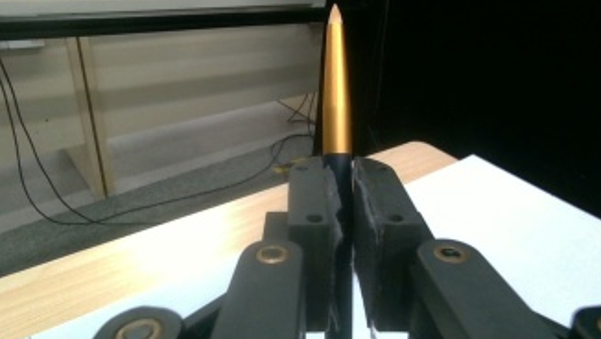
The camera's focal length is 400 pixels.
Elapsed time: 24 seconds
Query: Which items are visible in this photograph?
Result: The photograph shows a dark gripper holding a pointed gold and black object, a wooden table with a white sheet on it, and dark cables in the background.
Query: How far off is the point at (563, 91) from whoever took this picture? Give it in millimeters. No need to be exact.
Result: 951 mm
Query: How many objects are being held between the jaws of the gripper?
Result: One object is being held between the jaws.
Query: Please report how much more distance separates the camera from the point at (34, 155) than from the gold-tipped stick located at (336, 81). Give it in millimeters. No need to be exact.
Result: 1129 mm
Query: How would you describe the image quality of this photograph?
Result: Somewhat grainy and soft
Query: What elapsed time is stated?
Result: 24 seconds
